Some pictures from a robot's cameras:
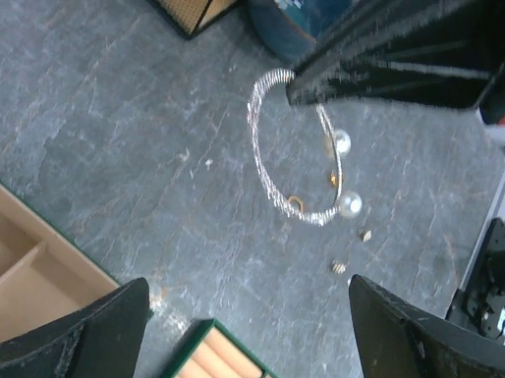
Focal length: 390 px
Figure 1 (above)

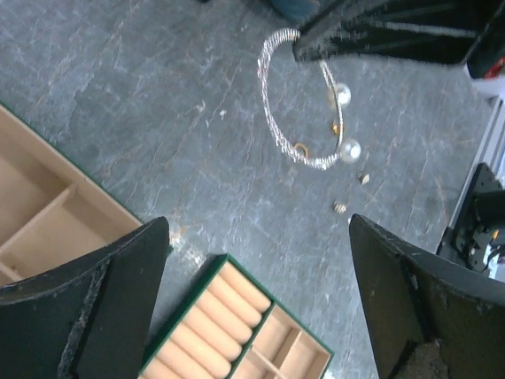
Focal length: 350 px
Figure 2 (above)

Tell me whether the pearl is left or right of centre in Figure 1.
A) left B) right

B) right

